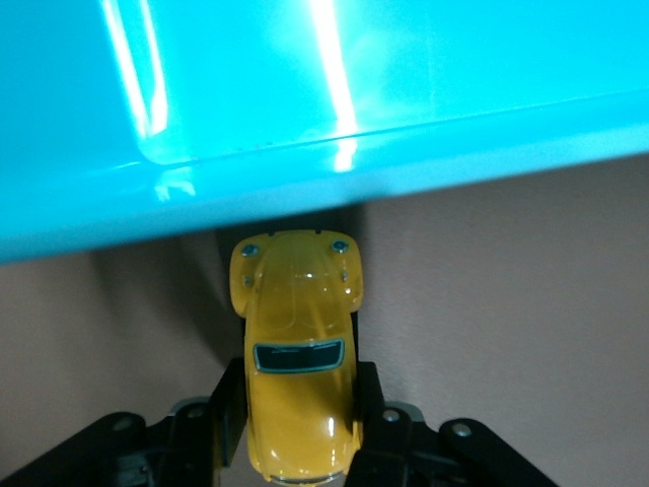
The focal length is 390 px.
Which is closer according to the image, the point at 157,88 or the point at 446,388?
the point at 157,88

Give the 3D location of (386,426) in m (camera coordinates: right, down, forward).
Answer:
(0.017, 0.051, 0.111)

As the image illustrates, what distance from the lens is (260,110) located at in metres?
0.14

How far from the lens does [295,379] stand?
0.423 feet

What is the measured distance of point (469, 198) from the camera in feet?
0.53

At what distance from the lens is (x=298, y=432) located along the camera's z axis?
13.0 centimetres

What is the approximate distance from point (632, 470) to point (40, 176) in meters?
0.31

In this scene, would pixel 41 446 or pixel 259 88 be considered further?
pixel 41 446

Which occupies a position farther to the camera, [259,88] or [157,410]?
[157,410]

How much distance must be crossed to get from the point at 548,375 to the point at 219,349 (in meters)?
0.15

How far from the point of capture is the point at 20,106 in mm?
134

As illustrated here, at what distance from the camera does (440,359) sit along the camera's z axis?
177mm

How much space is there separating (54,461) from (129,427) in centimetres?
1.8

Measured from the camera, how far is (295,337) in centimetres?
13.1

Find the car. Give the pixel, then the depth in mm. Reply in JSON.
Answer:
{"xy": [297, 335], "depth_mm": 131}

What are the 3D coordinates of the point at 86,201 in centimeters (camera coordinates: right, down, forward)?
(-8.8, -1.7, 14.2)

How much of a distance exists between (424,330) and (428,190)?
0.201ft

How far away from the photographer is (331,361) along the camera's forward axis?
0.428 feet
